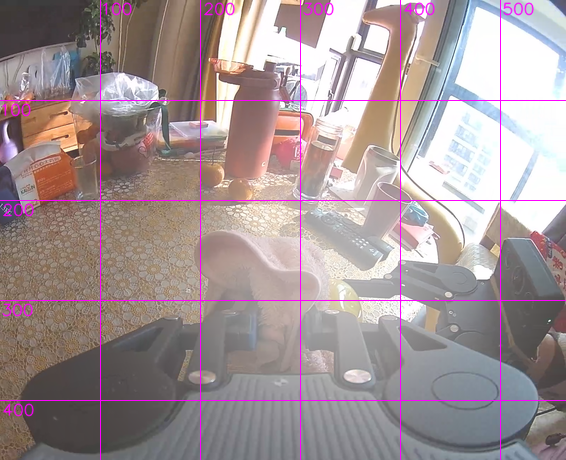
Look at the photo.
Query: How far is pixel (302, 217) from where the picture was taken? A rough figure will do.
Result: Roughly 51 cm.
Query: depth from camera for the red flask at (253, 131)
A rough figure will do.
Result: The red flask at (253, 131) sits about 52 cm away.
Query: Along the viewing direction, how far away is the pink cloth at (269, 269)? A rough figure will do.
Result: Roughly 12 cm.
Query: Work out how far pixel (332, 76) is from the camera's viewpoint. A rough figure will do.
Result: 242 cm, roughly.
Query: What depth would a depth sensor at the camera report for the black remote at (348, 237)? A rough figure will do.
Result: Approximately 46 cm.
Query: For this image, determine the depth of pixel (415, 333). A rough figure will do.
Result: Somewhere near 8 cm.
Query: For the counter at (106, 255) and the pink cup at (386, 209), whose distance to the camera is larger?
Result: Farther: the pink cup
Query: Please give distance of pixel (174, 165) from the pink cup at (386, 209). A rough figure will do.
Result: It's about 47 cm.
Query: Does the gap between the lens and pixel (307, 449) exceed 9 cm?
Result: No.
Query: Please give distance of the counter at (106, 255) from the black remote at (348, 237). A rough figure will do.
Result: Looks like 39 cm.
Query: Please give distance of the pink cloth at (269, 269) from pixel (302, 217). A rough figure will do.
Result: The distance is about 39 cm.
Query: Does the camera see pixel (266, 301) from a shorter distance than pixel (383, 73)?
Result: Yes.
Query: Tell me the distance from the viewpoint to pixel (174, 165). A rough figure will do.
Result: Around 56 cm.
